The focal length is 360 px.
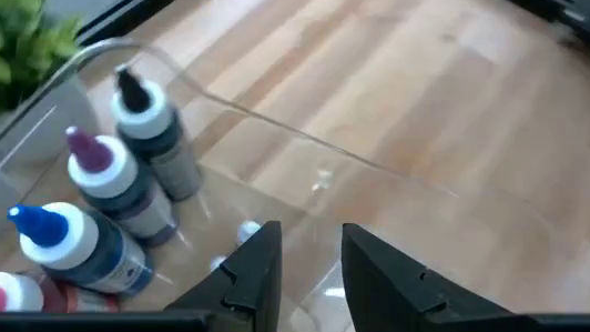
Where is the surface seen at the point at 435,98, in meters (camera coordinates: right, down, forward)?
(0.124, -0.060, 0.324)

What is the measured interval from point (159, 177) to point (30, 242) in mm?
82

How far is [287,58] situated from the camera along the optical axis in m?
0.333

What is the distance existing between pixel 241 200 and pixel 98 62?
0.185 meters

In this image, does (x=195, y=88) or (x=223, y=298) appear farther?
(x=195, y=88)

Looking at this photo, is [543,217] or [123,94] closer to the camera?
[123,94]

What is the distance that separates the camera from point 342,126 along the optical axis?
0.304 metres

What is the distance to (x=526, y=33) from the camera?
367 millimetres

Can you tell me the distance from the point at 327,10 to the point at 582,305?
12.77 inches

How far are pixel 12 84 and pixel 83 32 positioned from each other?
145 mm

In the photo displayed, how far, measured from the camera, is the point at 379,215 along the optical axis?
0.887ft

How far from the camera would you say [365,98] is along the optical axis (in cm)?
31.8

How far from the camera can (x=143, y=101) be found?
180 mm

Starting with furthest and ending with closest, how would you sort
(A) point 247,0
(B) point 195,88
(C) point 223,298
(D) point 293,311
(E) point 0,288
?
(A) point 247,0, (B) point 195,88, (D) point 293,311, (E) point 0,288, (C) point 223,298

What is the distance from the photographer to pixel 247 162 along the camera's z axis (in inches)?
11.13

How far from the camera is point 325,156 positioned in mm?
290

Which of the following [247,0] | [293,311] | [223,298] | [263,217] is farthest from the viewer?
[247,0]

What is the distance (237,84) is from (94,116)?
118 millimetres

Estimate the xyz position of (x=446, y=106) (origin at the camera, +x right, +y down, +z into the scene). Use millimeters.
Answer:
(133, -52, 321)

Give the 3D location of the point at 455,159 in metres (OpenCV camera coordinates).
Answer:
(0.131, -0.005, 0.297)

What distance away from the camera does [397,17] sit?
367 millimetres

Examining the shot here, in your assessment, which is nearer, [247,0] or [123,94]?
[123,94]
